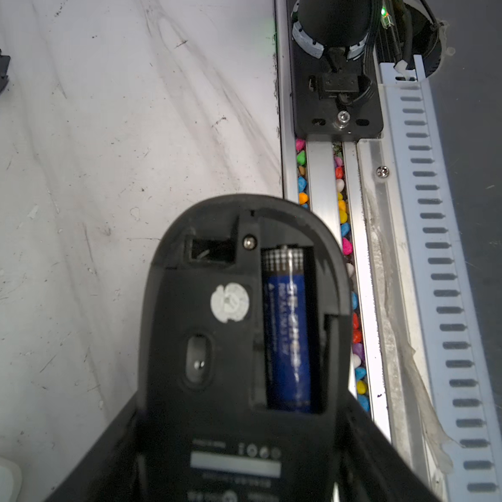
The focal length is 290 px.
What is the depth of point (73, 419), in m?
0.174
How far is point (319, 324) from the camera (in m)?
0.077
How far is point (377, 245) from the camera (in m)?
0.213
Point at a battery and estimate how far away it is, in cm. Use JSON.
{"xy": [283, 261], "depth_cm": 8.1}
